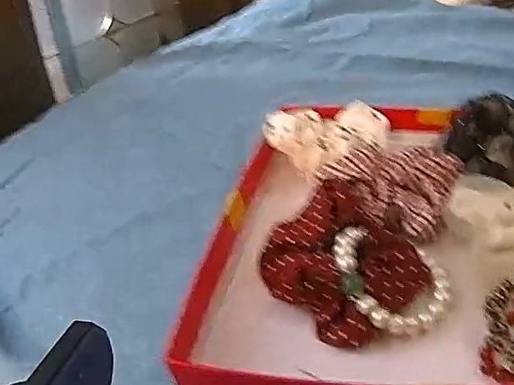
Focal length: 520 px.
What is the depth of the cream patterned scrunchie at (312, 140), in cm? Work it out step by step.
Physical span ≈ 8.7 cm
Edge pixels: (271, 146), (389, 132)
Apparent span = √((389 - 271)² + (146 - 132)²) = 119 px
Depth = focal length · physical span / apparent span = 520 · 8.7 / 119 = 38.0 cm
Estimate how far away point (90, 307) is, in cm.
29.3
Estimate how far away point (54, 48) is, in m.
0.88
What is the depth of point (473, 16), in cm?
68.5
